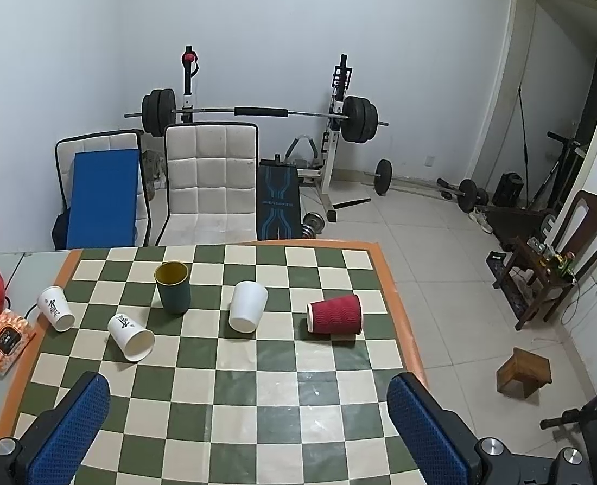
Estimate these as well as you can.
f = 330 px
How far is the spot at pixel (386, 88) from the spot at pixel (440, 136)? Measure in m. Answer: 0.710m
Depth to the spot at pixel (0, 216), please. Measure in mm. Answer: 776mm
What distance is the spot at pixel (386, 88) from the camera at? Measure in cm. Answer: 235.5cm
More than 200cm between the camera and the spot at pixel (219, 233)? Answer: No
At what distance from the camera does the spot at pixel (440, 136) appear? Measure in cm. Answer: 269.7cm
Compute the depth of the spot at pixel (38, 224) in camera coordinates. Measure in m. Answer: 1.040m
